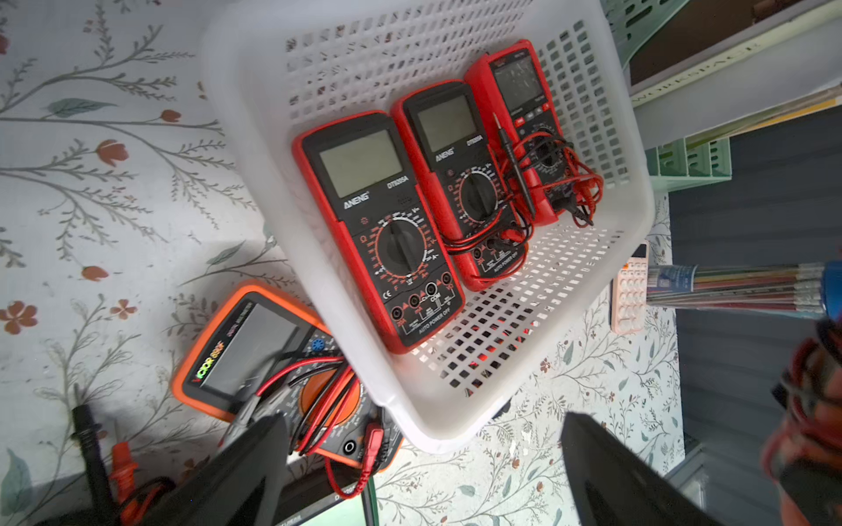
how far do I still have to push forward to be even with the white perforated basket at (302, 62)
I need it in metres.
It's 0.144 metres.

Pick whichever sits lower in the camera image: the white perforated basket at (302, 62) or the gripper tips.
The gripper tips are lower in the camera image.

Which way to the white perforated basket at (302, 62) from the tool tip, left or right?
Looks like left.

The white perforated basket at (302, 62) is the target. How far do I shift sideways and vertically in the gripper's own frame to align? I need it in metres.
You'd move 0.070 metres left and 0.108 metres up.

